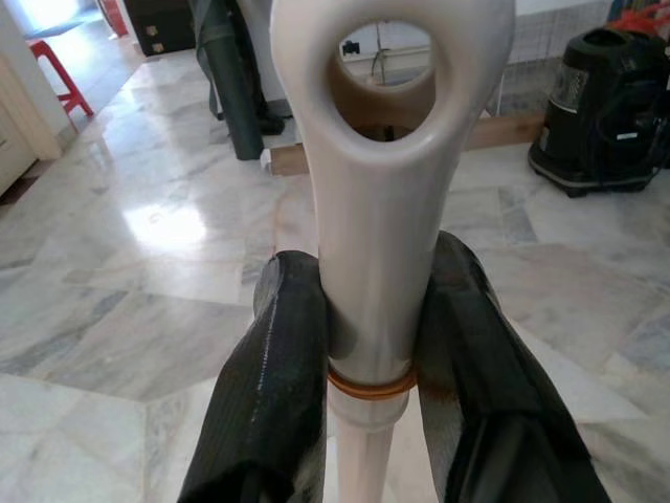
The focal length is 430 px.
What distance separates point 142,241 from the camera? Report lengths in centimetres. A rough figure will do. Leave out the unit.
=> 134
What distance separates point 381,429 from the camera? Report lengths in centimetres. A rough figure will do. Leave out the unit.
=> 11
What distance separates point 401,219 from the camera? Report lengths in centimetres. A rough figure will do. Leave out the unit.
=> 6
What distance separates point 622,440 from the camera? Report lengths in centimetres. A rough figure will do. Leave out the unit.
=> 76
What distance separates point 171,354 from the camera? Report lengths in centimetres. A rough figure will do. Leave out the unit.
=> 99
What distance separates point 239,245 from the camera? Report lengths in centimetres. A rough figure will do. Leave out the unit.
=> 126
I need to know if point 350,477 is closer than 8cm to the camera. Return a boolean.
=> False
